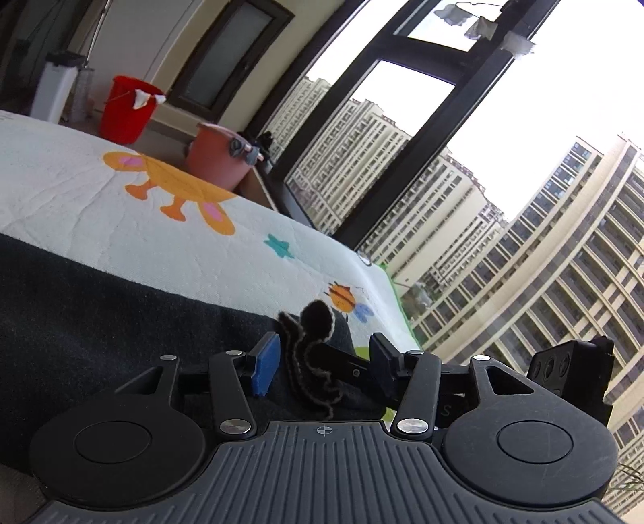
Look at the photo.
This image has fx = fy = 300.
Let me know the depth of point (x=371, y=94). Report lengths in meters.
1.297 m
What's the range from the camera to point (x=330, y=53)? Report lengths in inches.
67.3 in
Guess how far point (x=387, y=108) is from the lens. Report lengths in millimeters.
1204 mm
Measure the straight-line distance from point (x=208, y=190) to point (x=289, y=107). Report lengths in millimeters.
1763 mm
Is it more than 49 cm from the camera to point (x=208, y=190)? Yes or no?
No
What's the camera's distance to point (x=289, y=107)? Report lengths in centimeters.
184.2 cm
